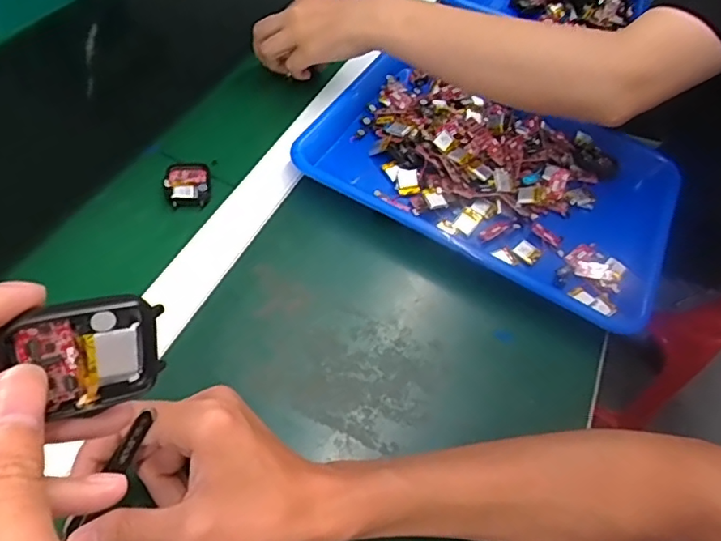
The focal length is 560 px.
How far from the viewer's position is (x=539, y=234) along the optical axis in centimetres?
50.2

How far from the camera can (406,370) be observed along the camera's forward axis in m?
0.416

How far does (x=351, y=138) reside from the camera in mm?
541

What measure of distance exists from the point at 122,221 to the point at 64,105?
1068 millimetres

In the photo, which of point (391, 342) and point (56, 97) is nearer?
point (391, 342)

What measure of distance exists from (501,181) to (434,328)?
0.165 metres

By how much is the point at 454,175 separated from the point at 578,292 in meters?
0.149

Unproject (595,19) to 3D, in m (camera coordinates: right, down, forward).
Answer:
(0.292, -0.313, 0.696)

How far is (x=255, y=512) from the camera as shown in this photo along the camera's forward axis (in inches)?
11.17

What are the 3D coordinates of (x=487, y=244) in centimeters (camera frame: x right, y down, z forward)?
(11.2, -2.3, 49.6)

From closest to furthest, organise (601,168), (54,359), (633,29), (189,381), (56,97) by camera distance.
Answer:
(54,359) < (189,381) < (633,29) < (601,168) < (56,97)

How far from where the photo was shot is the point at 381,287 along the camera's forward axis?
0.464 m

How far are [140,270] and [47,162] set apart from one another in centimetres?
108.6

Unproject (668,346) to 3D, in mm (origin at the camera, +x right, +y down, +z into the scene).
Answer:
(523, 129, 949)

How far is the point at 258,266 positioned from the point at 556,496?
0.269 m

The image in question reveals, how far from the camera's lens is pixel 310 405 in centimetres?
39.0

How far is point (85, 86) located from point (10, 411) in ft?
4.615

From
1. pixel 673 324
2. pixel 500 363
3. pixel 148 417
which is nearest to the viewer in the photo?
pixel 148 417

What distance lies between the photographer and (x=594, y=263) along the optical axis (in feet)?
1.595

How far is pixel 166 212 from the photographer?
0.466 m

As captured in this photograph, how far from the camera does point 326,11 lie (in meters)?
0.497

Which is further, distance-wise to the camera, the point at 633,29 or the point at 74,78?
the point at 74,78

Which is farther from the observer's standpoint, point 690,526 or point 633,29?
point 633,29
